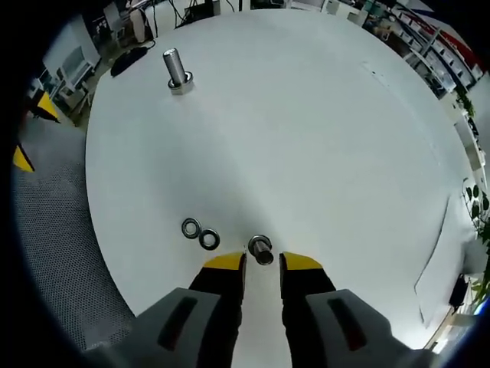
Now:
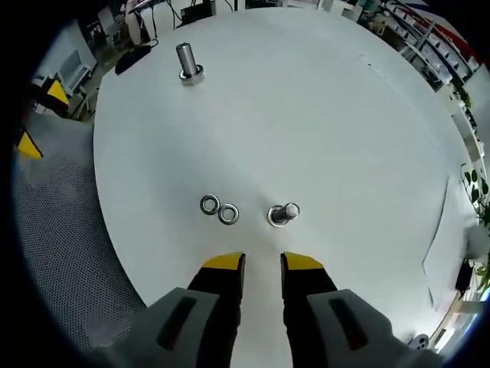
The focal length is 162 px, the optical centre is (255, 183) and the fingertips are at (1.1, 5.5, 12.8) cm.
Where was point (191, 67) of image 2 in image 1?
[179, 75]
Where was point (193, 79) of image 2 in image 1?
[182, 87]
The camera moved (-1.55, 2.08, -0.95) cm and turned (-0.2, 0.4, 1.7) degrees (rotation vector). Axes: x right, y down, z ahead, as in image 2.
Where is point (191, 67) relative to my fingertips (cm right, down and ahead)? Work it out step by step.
Match in image 1: (179, 75)
Lens distortion: too large to triangulate
Depth ≈ 16.7 cm
Right of the camera ≈ -8.9 cm
Down from the camera ≈ -15.9 cm
Offset = (right, down, depth) - fingertips = (-8.9, -15.9, 16.7) - (1.1, 5.5, 12.8) = (-10.0, -21.4, 3.9) cm
If I closed now, would that point be between the fingertips? no
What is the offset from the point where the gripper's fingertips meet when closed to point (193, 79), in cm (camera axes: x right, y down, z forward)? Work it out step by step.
Match in image 1: (182, 87)
Lens distortion: too large to triangulate
Depth ≈ 18.4 cm
Right of the camera ≈ -8.9 cm
Down from the camera ≈ -14.8 cm
Offset = (right, down, depth) - fingertips = (-8.9, -14.8, 18.4) - (1.1, 5.5, 12.8) = (-10.0, -20.3, 5.6) cm
If I closed now, would that point be between the fingertips? no
